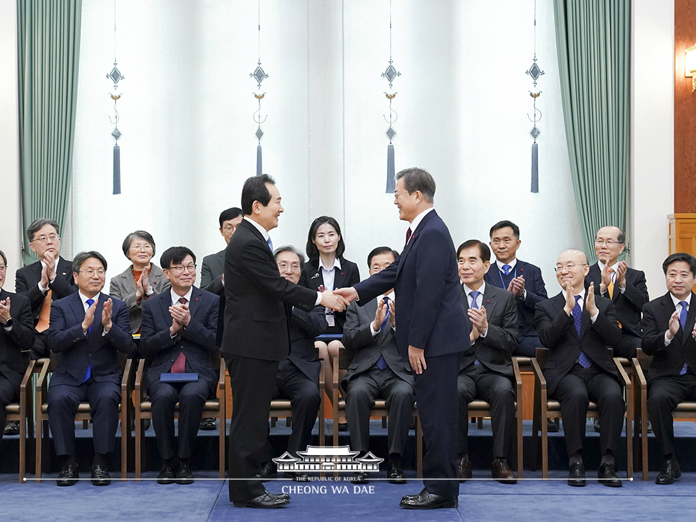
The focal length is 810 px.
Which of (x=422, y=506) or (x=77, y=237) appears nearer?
(x=422, y=506)

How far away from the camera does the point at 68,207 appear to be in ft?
22.2

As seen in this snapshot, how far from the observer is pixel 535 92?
6.97 metres

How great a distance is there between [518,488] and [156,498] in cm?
186

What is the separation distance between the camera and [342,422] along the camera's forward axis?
451 centimetres

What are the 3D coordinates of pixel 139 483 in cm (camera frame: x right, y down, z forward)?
(-112, 120, 431)

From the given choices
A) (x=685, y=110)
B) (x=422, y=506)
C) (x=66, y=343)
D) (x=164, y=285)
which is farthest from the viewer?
(x=685, y=110)

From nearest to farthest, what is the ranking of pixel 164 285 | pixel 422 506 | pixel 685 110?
pixel 422 506
pixel 164 285
pixel 685 110

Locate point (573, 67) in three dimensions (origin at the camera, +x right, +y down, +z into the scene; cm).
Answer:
(187, -161, 675)

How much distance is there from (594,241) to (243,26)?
349 cm

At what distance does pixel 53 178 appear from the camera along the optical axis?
6576 mm

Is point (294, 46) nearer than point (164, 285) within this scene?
No

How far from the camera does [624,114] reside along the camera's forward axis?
6.74m

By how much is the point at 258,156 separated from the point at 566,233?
8.91ft

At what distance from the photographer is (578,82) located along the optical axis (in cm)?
675

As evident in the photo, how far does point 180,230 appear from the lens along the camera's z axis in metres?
6.88

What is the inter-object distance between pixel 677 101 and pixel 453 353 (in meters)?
4.07

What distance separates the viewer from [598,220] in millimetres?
6728

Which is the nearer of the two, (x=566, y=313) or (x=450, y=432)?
(x=450, y=432)

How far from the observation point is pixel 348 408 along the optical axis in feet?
14.5

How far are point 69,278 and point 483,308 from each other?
2700 millimetres

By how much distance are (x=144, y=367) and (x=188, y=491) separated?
33.2 inches

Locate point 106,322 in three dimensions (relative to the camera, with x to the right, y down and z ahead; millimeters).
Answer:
(-1344, 343, 4471)
